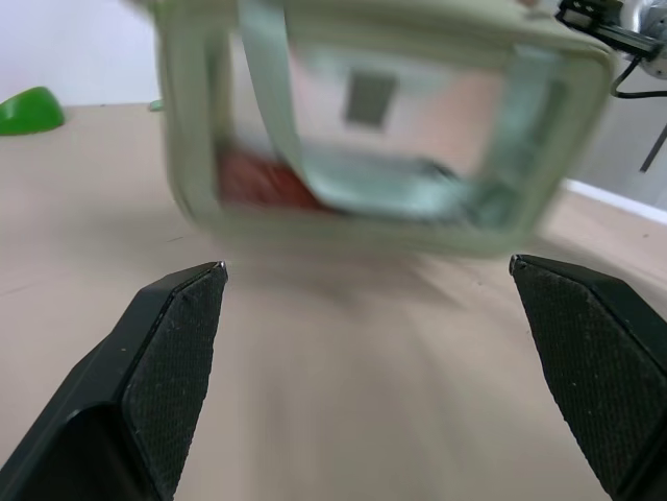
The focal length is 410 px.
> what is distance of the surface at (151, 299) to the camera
7.4 centimetres.
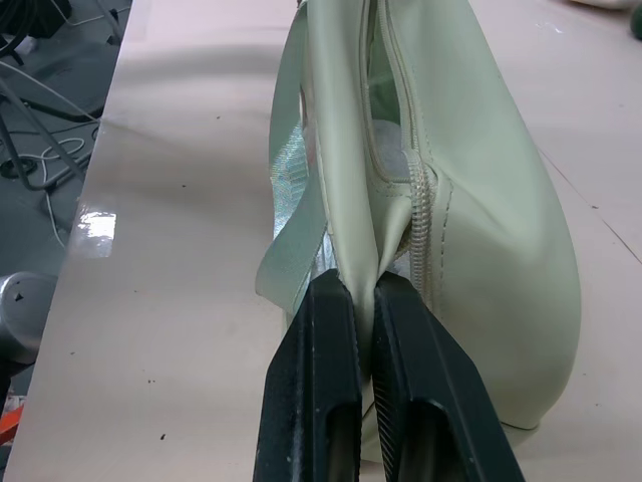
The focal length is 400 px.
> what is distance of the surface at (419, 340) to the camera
6.7 centimetres.
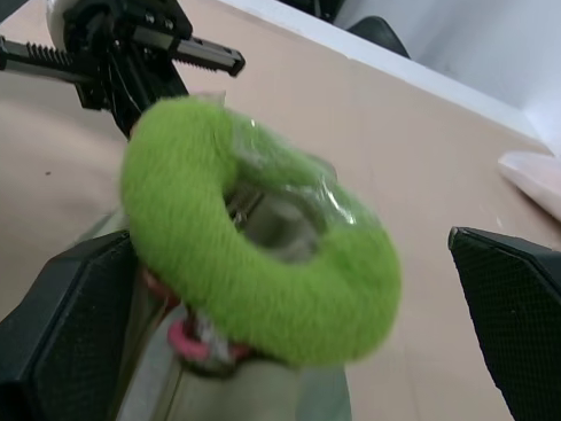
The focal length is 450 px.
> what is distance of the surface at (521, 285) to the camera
7.9 centimetres.
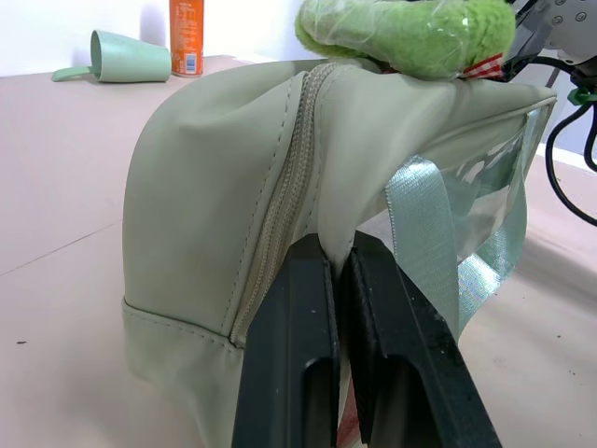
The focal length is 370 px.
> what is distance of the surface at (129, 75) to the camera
53.5 centimetres.
